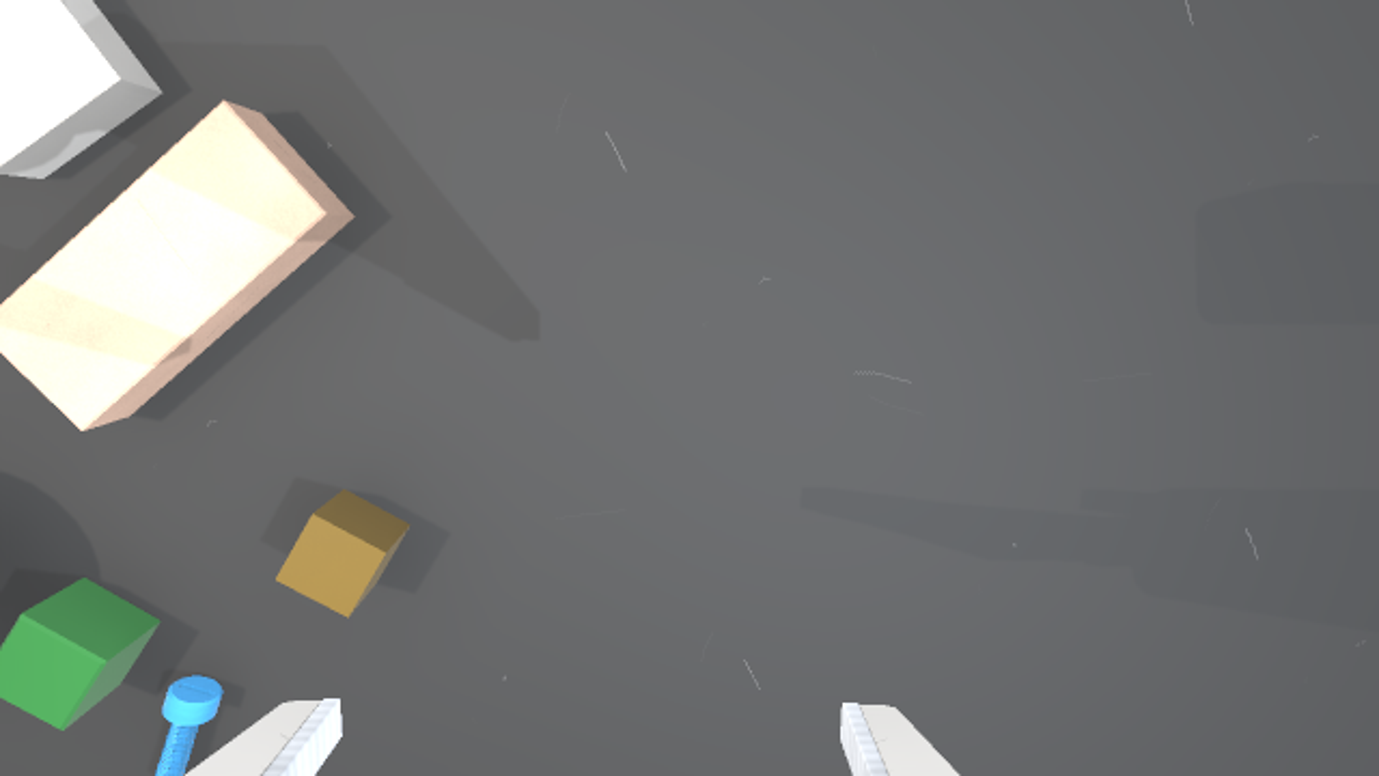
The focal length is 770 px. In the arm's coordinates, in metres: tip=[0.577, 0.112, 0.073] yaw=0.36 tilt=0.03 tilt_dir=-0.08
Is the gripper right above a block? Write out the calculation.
Block: at (169, 268)
Spot straight below the gripper: (625, 451)
Gap right in the image ≈ -0.124 m
Gap up in the image ≈ 0.056 m
Image right, in the arm's axes = (cos(yaw), sin(yaw)) = (cos(0.36), sin(0.36)) = (0.936, 0.352)
Image up, in the arm's axes = (-sin(yaw), cos(yaw)) = (-0.352, 0.936)
Move = gap right × image right + gap up × image up = -0.124 × (0.936, 0.352) + 0.056 × (-0.352, 0.936) = (-0.136, 0.009) m
Goal = tip + move = (0.577, 0.112) + (-0.136, 0.009) = (0.441, 0.121) m
Length of the move = √((-0.136)² + 0.009²) = 0.136 m
Lined up (within 0.02 m)? 0.136 ≥ 0.02, so no
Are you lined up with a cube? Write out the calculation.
Cube: at (343, 552)
Spot straight below the gripper: (625, 451)
Gap right in the image ≈ -0.082 m
Gap up in the image ≈ -0.025 m
Image right, in the arm's axes = (cos(yaw), sin(yaw)) = (cos(0.36), sin(0.36)) = (0.936, 0.352)
Image up, in the arm's axes = (-sin(yaw), cos(yaw)) = (-0.352, 0.936)
Move = gap right × image right + gap up × image up = -0.082 × (0.936, 0.352) + (-0.025) × (-0.352, 0.936) = (-0.068, -0.052) m
Goal = tip + move = (0.577, 0.112) + (-0.068, -0.052) = (0.509, 0.060) m
Length of the move = √((-0.068)² + (-0.052)²) = 0.086 m
Lined up (within 0.02 m)? 0.086 ≥ 0.02, so no
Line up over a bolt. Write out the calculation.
Bolt: at (186, 714)
Spot straight below the gripper: (625, 451)
Gap right in the image ≈ -0.136 m
Gap up in the image ≈ -0.081 m
Image right, in the arm's axes = (cos(yaw), sin(yaw)) = (cos(0.36), sin(0.36)) = (0.936, 0.352)
Image up, in the arm's axes = (-sin(yaw), cos(yaw)) = (-0.352, 0.936)
Move = gap right × image right + gap up × image up = -0.136 × (0.936, 0.352) + (-0.081) × (-0.352, 0.936) = (-0.099, -0.124) m
Goal = tip + move = (0.577, 0.112) + (-0.099, -0.124) = (0.478, -0.012) m
Length of the move = √((-0.099)² + (-0.124)²) = 0.159 m
Lined up to begin with (within 0.02 m)? 0.159 ≥ 0.02, so no
